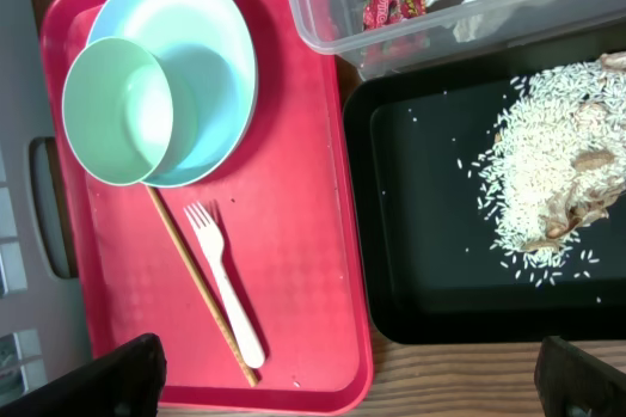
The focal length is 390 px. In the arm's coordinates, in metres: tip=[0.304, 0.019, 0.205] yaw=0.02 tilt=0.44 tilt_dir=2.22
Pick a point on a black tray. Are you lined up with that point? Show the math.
Black tray: pixel (445, 296)
Going straight down, the gripper lands at: (424, 236)
Offset right in the image ≈ 0.017 m
Offset up in the image ≈ -0.046 m
Image right, in the arm's axes = (cos(yaw), sin(yaw)) = (cos(0.02), sin(0.02)) = (1.000, 0.020)
Image up, in the arm's axes = (-sin(yaw), cos(yaw)) = (-0.020, 1.000)
Move = offset right × image right + offset up × image up = 0.017 × (1.000, 0.020) + (-0.046) × (-0.020, 1.000) = (0.018, -0.046) m
New position = tip + move = (0.304, 0.019) + (0.018, -0.046) = (0.322, -0.027) m
Length of the move = √(0.018² + (-0.046)²) = 0.049 m
Lined up (within 0.02 m)? 0.049 ≥ 0.02, so no
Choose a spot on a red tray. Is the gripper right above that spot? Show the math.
Red tray: pixel (277, 189)
Going straight down, the gripper lands at: (424, 236)
Offset right in the image ≈ -0.124 m
Offset up in the image ≈ 0.034 m
Image right, in the arm's axes = (cos(yaw), sin(yaw)) = (cos(0.02), sin(0.02)) = (1.000, 0.020)
Image up, in the arm's axes = (-sin(yaw), cos(yaw)) = (-0.020, 1.000)
Move = offset right × image right + offset up × image up = -0.124 × (1.000, 0.020) + 0.034 × (-0.020, 1.000) = (-0.125, 0.032) m
New position = tip + move = (0.304, 0.019) + (-0.125, 0.032) = (0.179, 0.051) m
Length of the move = √((-0.125)² + 0.032²) = 0.129 m
Lined up (within 0.02 m)? 0.129 ≥ 0.02, so no
